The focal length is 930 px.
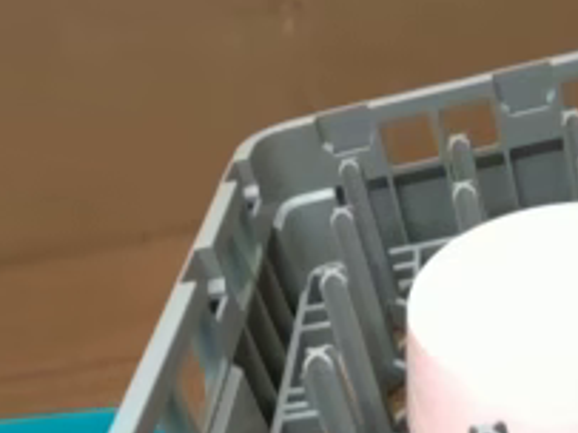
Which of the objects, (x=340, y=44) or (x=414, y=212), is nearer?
(x=414, y=212)

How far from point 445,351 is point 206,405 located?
0.11 m

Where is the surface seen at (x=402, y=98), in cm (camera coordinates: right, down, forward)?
(5.9, -6.1, 47.8)

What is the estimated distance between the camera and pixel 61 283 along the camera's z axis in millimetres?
657

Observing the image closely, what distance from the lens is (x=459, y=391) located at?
0.926 feet

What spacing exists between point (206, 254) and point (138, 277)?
0.25m

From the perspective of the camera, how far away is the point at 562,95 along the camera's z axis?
46.3 cm

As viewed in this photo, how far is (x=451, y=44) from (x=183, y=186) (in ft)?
0.69

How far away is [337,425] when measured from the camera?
12.47 inches

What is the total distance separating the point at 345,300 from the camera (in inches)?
14.53

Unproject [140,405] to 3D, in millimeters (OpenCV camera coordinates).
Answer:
(-46, 60, 292)

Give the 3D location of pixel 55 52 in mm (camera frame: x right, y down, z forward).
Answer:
(-157, -111, 631)

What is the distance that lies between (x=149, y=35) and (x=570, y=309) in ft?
1.33

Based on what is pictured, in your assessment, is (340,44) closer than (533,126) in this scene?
No

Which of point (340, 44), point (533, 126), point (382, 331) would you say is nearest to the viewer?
point (382, 331)

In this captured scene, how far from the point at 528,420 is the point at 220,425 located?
0.431 ft

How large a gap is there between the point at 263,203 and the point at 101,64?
0.21m

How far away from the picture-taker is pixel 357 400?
0.38m

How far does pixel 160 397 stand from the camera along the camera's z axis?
1.003ft

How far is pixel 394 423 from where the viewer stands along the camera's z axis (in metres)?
0.39

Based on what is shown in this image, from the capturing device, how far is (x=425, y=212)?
19.63 inches

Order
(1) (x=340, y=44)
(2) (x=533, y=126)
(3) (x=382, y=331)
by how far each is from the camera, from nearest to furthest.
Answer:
1. (3) (x=382, y=331)
2. (2) (x=533, y=126)
3. (1) (x=340, y=44)
